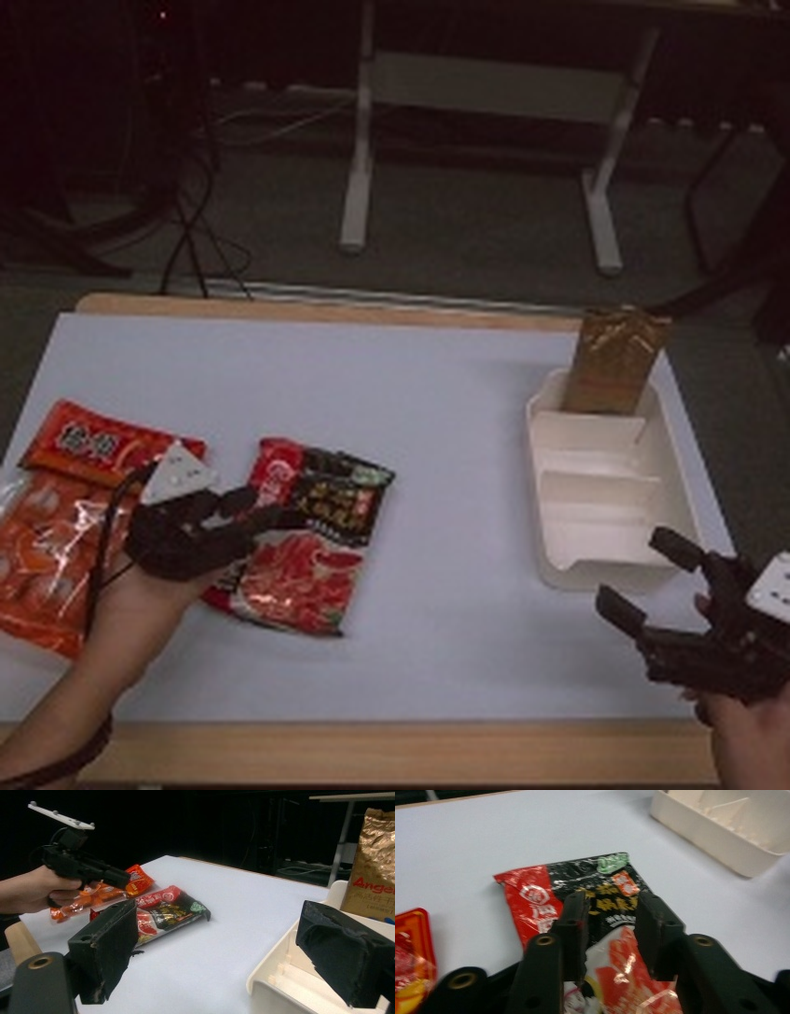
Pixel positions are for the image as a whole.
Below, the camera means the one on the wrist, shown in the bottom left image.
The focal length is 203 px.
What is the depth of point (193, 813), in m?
1.592
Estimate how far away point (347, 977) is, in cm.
6.8
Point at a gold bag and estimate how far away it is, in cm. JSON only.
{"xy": [372, 860], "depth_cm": 25.1}
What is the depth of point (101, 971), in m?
0.068
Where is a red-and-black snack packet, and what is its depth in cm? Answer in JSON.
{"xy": [168, 912], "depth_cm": 40.4}
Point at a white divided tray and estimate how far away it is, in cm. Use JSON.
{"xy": [274, 976], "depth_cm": 26.1}
